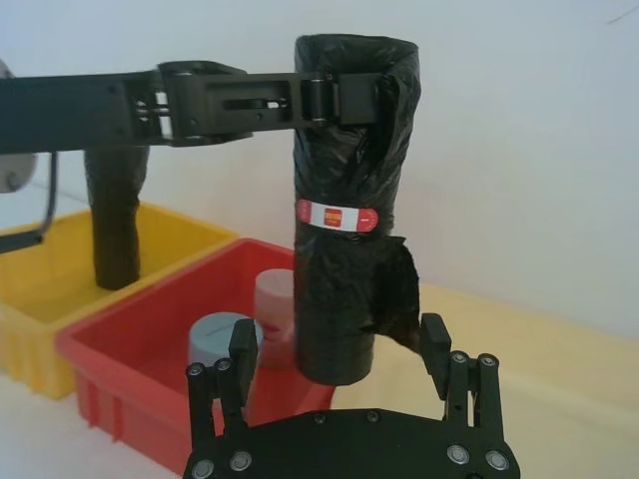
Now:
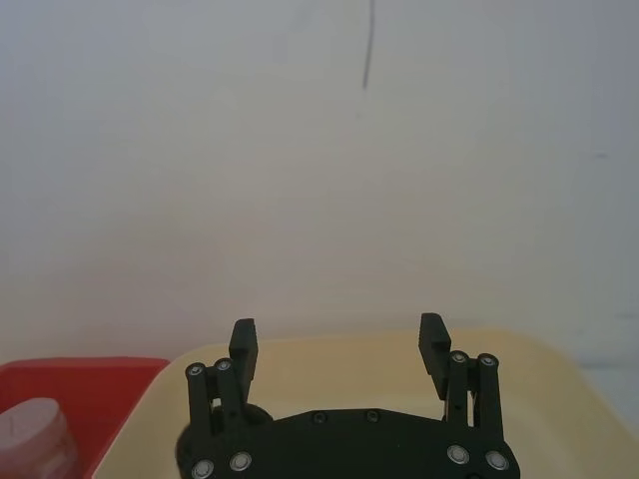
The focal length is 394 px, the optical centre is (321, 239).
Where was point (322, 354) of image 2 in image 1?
[528, 337]
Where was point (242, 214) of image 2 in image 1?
[500, 182]
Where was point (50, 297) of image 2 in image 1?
[284, 197]
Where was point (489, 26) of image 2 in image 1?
out of view
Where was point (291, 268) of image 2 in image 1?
[519, 249]
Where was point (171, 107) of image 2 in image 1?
[484, 64]
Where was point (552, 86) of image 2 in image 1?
out of view
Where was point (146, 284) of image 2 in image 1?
hidden
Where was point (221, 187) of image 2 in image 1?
[493, 151]
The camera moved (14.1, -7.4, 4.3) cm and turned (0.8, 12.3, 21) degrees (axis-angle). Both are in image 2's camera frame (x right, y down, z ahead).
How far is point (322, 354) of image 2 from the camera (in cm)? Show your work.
Same point in image 1: (528, 337)
Lens distortion: small
Corrected for the turn = (528, 337) rotated by (-0.8, -12.3, -21) degrees = (451, 274)
Parallax in x = 451 - 322 = 129 px
Pixels from centre = 451 - 321 = 130 px
Depth = (focal length * move right - pixels from centre * move ahead) / parallax = (394 * 14.1 - 130 * 4.3) / 129 = (5555.4 - 559) / 129 = 4996.4 / 129 = 38.7 cm
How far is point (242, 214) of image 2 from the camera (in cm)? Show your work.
Same point in image 1: (500, 182)
Lens distortion: small
Corrected for the turn = (500, 182) rotated by (-0.8, -12.3, -21) degrees = (379, 149)
Parallax in x = 379 - 242 = 137 px
Pixels from centre = 379 - 321 = 58 px
Depth = (focal length * move right - pixels from centre * move ahead) / parallax = (394 * 14.1 - 58 * 4.3) / 137 = (5555.4 - 249.4) / 137 = 5306 / 137 = 38.7 cm
